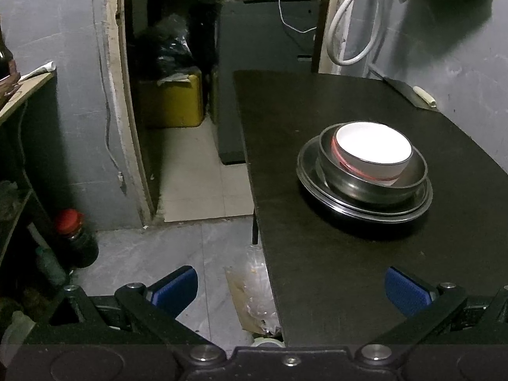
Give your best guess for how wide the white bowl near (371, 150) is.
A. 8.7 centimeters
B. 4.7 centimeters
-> A. 8.7 centimeters
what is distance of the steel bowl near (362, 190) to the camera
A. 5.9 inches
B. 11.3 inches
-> B. 11.3 inches
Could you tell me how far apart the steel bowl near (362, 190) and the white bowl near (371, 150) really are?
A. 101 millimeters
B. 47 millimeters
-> B. 47 millimeters
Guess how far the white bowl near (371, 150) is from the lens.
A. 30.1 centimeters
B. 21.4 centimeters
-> A. 30.1 centimeters
